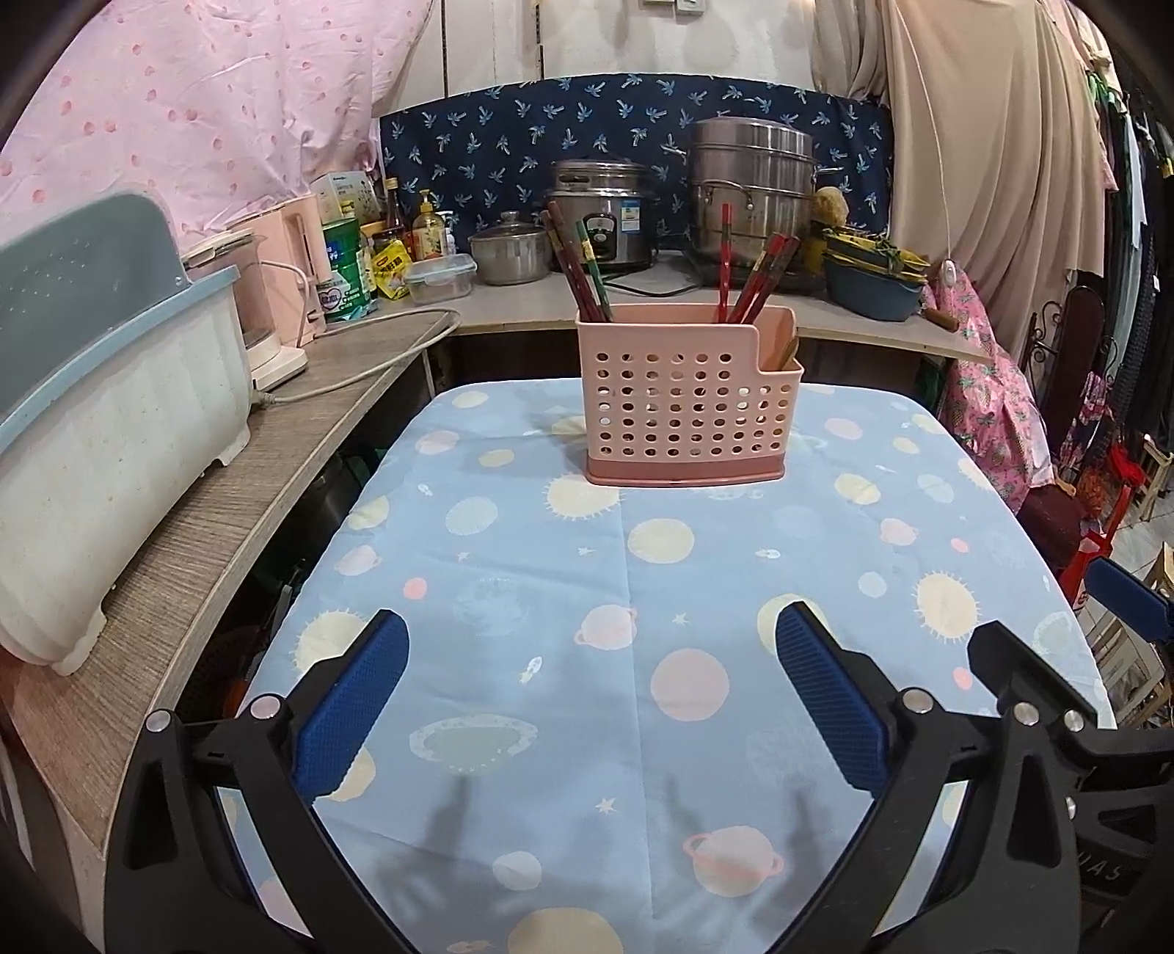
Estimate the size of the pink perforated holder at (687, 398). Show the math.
Actual size ~ 16.0 cm
Edges: (689, 304), (689, 486)
Size in pixels = 486 - 304 = 182 px
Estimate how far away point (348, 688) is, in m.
0.076
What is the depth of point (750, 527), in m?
0.345
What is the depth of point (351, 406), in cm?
41.9
